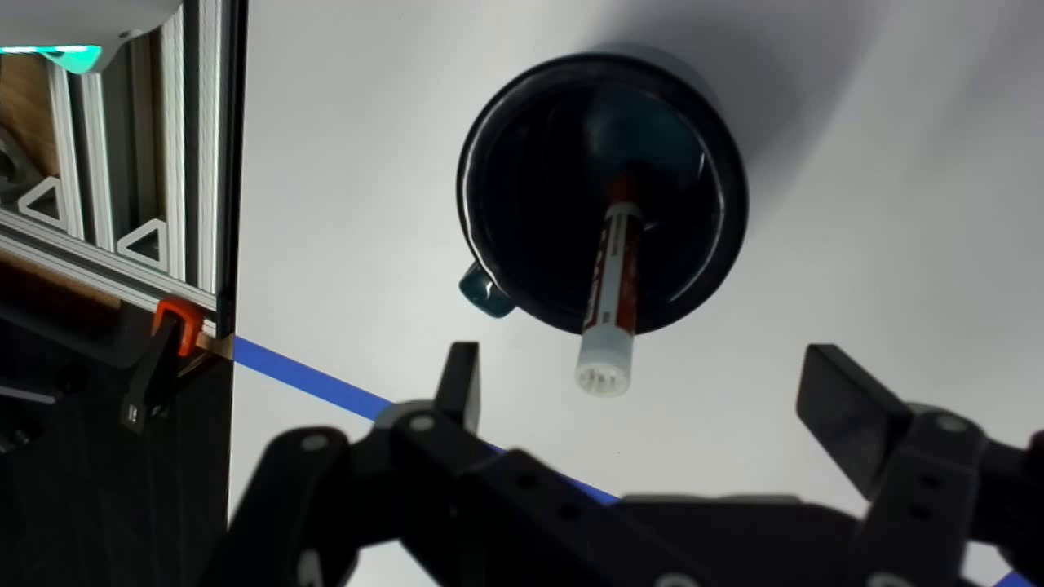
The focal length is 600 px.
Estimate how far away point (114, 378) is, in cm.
178.6
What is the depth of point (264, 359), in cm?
41.9
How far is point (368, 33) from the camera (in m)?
0.29
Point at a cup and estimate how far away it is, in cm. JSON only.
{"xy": [563, 171], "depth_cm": 29.0}
